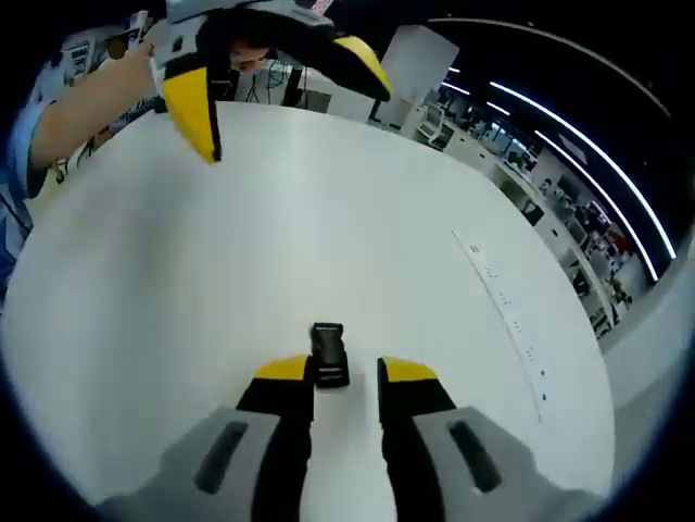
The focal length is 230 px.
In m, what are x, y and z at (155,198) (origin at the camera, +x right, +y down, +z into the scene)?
(-0.190, -0.061, 0.163)

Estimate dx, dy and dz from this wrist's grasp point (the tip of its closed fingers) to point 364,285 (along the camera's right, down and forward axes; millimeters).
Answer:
(3, -34, 62)

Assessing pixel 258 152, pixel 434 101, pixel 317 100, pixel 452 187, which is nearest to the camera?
pixel 258 152

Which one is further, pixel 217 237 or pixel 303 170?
pixel 303 170

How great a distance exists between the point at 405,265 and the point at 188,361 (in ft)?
0.666

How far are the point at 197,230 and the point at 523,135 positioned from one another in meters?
5.408

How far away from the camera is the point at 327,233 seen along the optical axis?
0.214 metres

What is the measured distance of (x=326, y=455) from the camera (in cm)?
9.5

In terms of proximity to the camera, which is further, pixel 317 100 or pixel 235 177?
pixel 317 100

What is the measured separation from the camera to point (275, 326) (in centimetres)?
13.9

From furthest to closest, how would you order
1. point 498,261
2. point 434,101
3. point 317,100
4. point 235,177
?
point 434,101, point 317,100, point 498,261, point 235,177

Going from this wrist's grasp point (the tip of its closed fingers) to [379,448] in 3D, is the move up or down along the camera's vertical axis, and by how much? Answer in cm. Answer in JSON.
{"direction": "down", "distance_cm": 6.3}

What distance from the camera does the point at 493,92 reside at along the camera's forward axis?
129.32 inches

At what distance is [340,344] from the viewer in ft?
0.438

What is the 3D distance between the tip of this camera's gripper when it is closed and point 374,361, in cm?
2.6

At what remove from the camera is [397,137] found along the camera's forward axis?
607 millimetres

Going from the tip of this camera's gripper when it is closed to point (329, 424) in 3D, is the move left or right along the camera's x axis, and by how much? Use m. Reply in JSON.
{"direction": "left", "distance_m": 0.021}

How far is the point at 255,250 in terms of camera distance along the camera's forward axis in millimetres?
172

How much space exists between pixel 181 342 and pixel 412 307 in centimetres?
17.9

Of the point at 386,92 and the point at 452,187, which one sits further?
the point at 452,187

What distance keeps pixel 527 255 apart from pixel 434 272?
382 mm

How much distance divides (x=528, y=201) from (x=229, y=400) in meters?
3.237

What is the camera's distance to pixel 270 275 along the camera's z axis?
16.3 centimetres

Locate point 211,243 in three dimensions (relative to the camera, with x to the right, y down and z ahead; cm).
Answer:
(-10.8, -1.3, 16.0)

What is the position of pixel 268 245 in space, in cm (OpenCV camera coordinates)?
(-6.4, -1.2, 18.0)

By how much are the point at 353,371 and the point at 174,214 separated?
0.197 metres

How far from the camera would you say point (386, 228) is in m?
0.253
